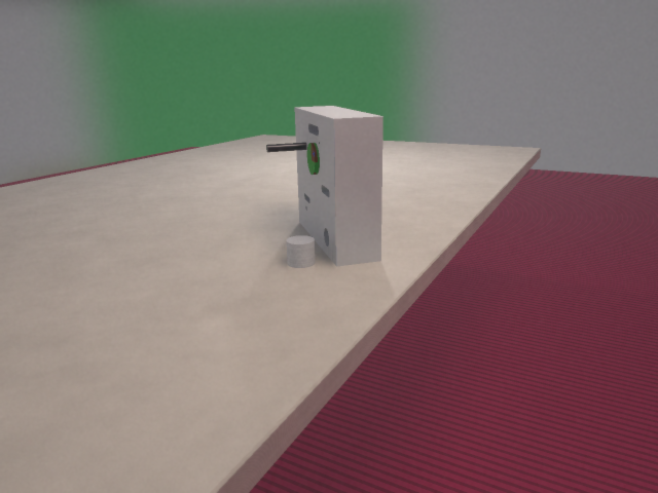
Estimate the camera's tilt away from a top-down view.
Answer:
around 71°
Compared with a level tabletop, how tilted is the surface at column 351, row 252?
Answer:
around 90°
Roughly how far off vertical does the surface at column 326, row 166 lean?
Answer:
around 0°
